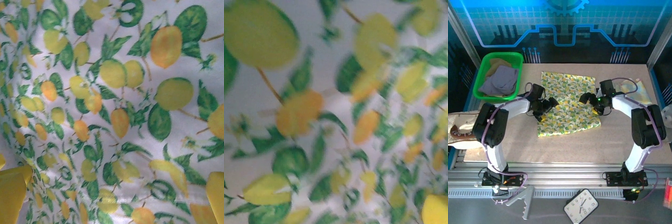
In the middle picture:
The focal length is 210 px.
(1) How far the fingers are from the printed cloth located at (305, 134)?
Solution: 0.035 m
